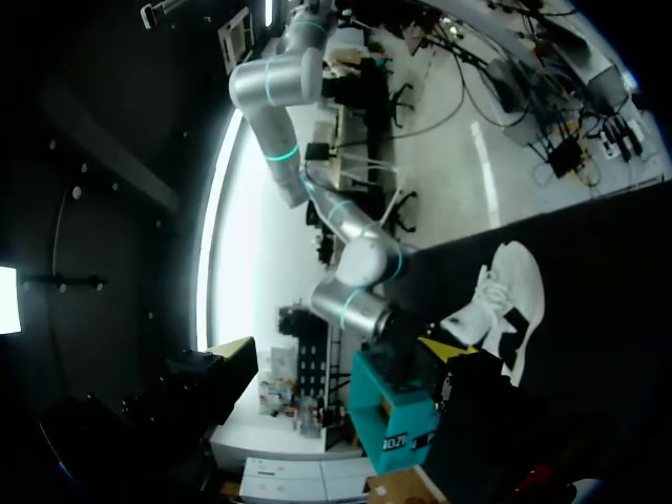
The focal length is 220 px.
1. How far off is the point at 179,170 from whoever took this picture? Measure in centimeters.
247.7 cm
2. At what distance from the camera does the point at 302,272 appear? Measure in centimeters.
315.5 cm
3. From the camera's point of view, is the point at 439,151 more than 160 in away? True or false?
false
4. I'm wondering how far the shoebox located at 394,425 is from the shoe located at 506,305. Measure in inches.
15.0 in
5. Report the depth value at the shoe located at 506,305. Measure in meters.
0.265 m
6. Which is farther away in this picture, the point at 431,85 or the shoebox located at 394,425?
the point at 431,85
